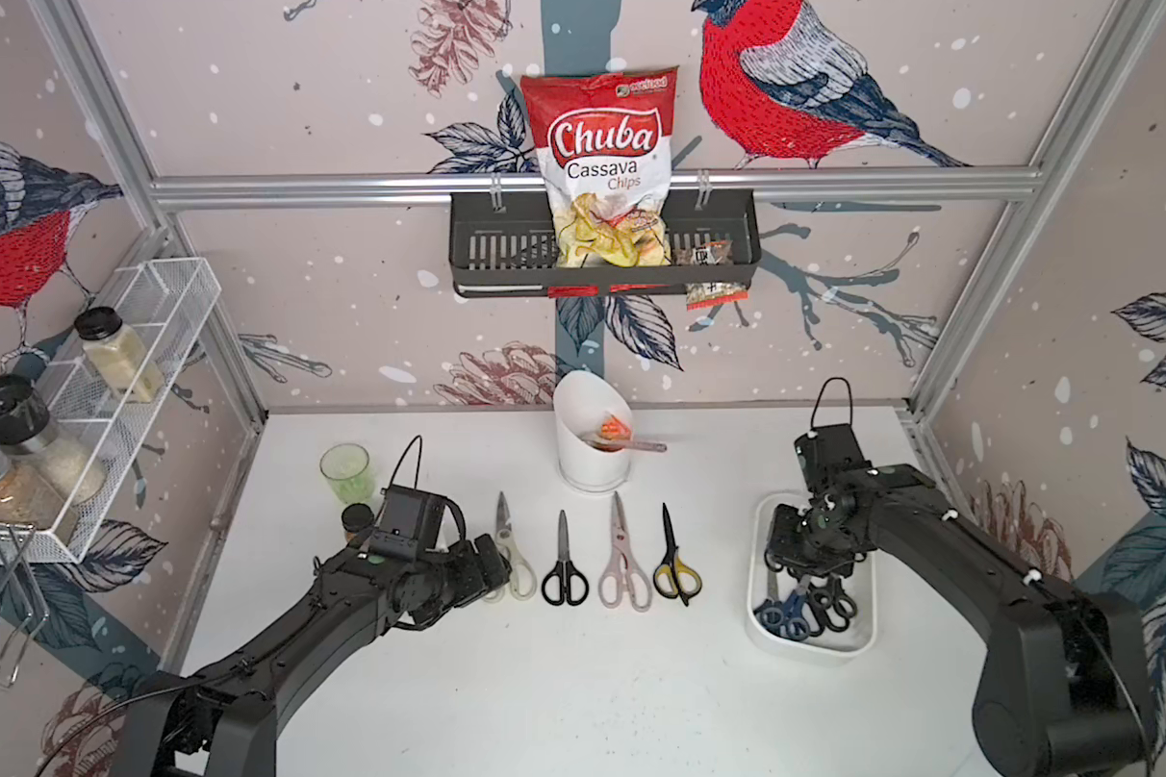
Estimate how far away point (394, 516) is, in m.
0.711
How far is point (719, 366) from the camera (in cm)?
123.8
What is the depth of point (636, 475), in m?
1.129
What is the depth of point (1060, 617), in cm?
47.8
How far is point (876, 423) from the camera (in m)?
1.219
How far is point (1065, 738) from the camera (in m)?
0.474
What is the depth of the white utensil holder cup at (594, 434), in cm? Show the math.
True size ≈ 19.2 cm
Opposite edges: (594, 373), (594, 495)
Size in the image = 495 − 373 = 122 px
Focal length ≈ 700 px
Depth = focal length × true size ÷ size in the image = 700 × 19.2 ÷ 122 = 110.2 cm
